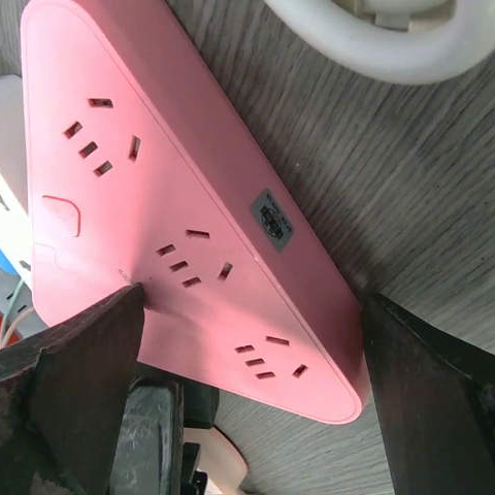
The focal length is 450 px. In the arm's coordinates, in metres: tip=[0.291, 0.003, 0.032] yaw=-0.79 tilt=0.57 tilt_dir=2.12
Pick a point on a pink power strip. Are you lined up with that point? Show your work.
Pink power strip: at (166, 211)
Spot straight below the gripper: (252, 299)
Offset right in the image ≈ -0.020 m
Offset up in the image ≈ 0.037 m
Image right, in the arm's axes = (cos(yaw), sin(yaw)) = (cos(-0.79), sin(-0.79)) = (0.704, -0.710)
Image up, in the arm's axes = (-sin(yaw), cos(yaw)) = (0.710, 0.704)
Move = offset right × image right + offset up × image up = -0.020 × (0.704, -0.710) + 0.037 × (0.710, 0.704) = (0.012, 0.040) m
Target = tip + move = (0.291, 0.003) + (0.012, 0.040) = (0.303, 0.043) m
Length of the move = √(0.012² + 0.040²) = 0.042 m
Lined up (within 0.02 m)? 0.042 ≥ 0.02, so no
